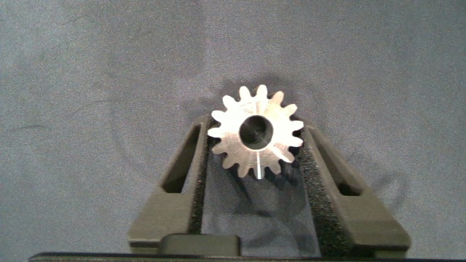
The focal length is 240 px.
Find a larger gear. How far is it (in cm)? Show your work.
Position in the image: (256, 129)
Edges: (209, 129), (292, 133)
Span in the image = sqrt((292 - 209)^2 + (133 - 129)^2) = 83 px
Actual span ≈ 3.8 cm
Distance from the camera = focal length * actual span / span in the image = 240 * 3.8 / 83 = 11.0 cm
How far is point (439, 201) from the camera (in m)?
0.139
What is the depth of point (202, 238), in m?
0.062
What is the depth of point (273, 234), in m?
0.137
